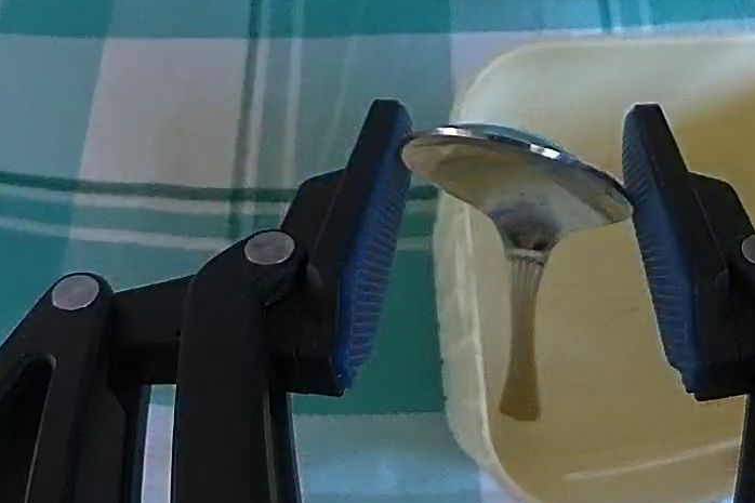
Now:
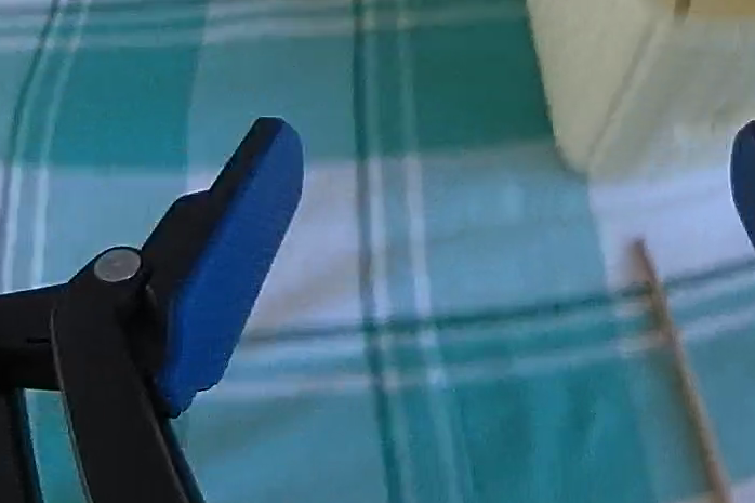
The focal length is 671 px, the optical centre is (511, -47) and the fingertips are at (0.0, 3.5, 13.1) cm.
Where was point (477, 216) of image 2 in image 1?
[349, 483]
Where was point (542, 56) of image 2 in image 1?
[441, 310]
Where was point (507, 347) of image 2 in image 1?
out of view
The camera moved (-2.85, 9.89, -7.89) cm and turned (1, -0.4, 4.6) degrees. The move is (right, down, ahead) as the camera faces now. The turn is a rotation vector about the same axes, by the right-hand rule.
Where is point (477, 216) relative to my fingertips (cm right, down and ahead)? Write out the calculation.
Match in image 1: (349, 483)
Lens distortion: too large to triangulate
Depth ≈ 26.4 cm
Right of the camera ≈ -1.4 cm
Down from the camera ≈ 11.0 cm
Offset = (right, down, depth) - fingertips = (-1.4, 11.0, 26.4) - (0.0, 3.5, 13.1) = (-1.4, 7.5, 13.3) cm
If I closed now, would that point be between the fingertips? no
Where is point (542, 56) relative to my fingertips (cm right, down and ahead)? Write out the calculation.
Match in image 1: (441, 310)
Lens distortion: too large to triangulate
Depth ≈ 30.7 cm
Right of the camera = (x - centre x) × depth / focal length = (542 - 511) × 30.7 / 671 = 1.4 cm
Down from the camera = (y - centre y) × depth / focal length = (56 - (-47)) × 30.7 / 671 = 4.7 cm
Offset = (right, down, depth) - fingertips = (1.4, 4.7, 30.7) - (0.0, 3.5, 13.1) = (1.4, 1.2, 17.6) cm
If I closed now, would that point be between the fingertips? no
